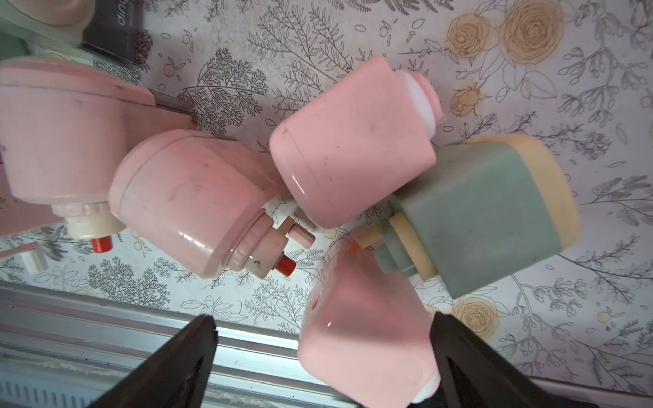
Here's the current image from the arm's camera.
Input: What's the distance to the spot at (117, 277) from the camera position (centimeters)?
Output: 21.4
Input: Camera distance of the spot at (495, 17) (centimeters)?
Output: 15.5
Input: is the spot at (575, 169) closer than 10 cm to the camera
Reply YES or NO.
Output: NO
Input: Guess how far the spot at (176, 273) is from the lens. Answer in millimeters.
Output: 207
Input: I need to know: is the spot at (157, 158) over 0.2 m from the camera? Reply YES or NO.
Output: NO
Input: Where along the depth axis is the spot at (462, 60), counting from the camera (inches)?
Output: 6.3
